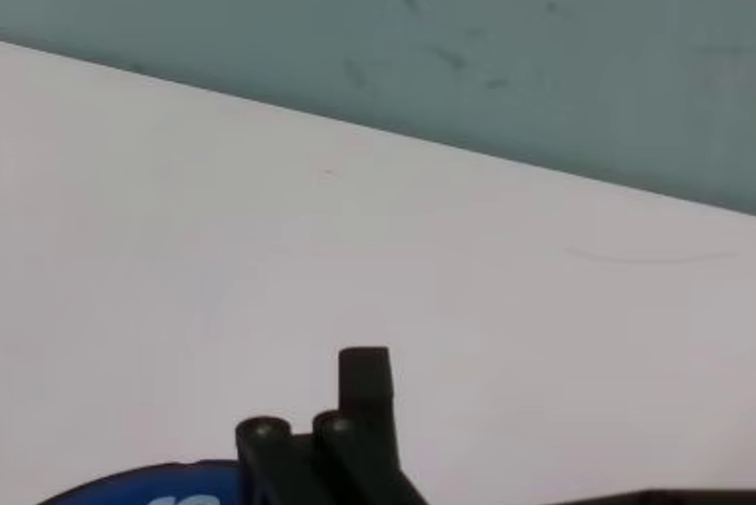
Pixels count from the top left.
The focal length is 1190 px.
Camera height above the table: 15.8 cm.
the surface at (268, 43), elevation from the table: 2.0 cm.
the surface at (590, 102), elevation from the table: 2.2 cm.
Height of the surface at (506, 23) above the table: 4.1 cm.
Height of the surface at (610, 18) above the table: 4.7 cm.
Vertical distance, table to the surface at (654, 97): 2.7 cm.
